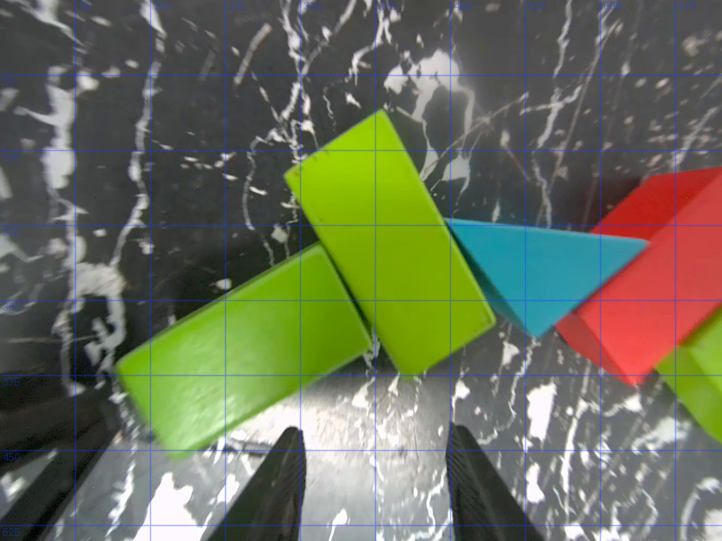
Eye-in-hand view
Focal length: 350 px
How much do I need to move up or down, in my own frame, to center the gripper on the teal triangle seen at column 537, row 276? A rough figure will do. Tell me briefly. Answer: Looks like 4 centimetres up.
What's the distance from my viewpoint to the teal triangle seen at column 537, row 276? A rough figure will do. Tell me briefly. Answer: Maybe 10 centimetres.
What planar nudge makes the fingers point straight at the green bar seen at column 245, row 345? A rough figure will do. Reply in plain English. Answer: 4 centimetres to the left and 2 centimetres up, then it's aligned.
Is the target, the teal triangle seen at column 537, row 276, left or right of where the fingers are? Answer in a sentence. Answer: That's right.
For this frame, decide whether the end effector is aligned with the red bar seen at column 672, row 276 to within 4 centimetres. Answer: nope
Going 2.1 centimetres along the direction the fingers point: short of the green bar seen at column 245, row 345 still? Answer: nope
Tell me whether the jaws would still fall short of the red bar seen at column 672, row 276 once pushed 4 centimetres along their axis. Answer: nope
